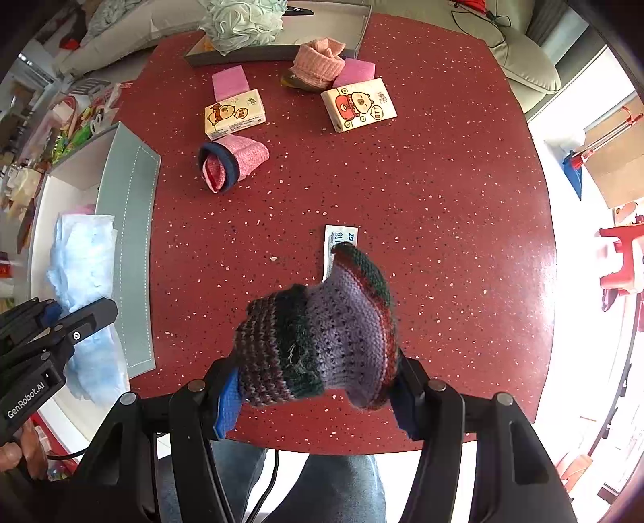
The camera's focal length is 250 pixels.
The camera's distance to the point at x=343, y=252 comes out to 9.6 cm.
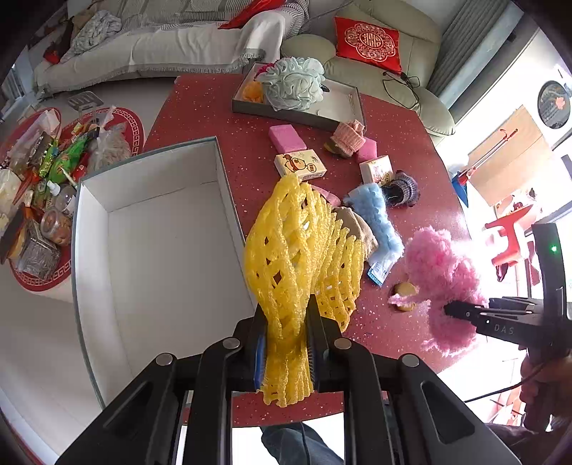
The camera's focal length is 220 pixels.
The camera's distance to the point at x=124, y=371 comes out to 19.4 cm.
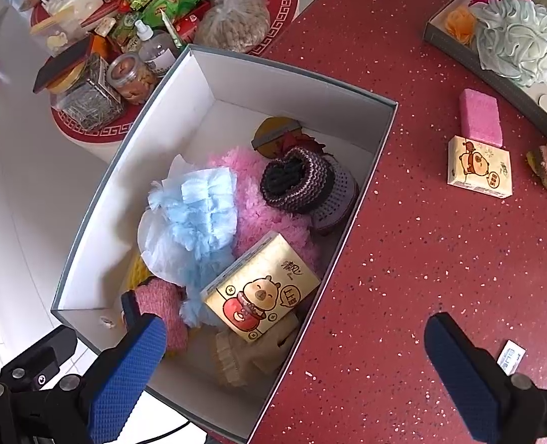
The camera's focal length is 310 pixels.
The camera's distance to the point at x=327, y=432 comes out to 25.8 cm.
